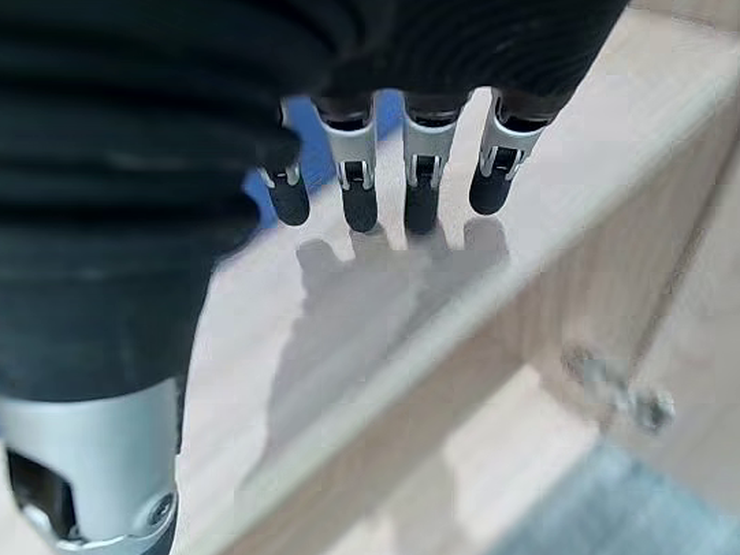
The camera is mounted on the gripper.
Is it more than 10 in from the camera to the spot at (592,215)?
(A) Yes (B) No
B
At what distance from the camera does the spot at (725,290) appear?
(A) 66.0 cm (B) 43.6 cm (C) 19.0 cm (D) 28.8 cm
D
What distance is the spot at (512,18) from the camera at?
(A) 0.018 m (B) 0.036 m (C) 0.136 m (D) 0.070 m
D
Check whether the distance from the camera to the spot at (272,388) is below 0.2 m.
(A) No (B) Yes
B
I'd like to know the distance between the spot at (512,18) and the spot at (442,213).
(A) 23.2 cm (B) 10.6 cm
B
